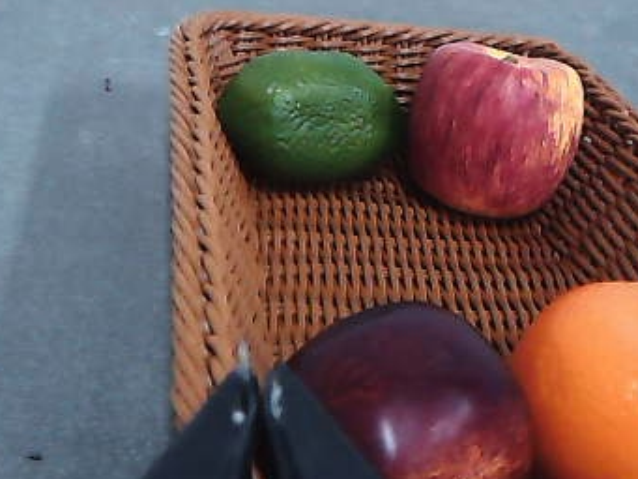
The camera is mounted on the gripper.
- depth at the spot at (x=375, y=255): 13.7 in
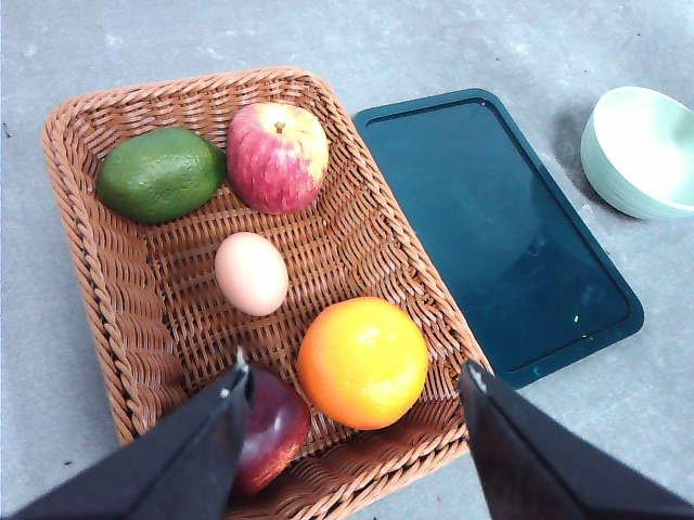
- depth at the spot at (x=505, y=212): 17.1 in
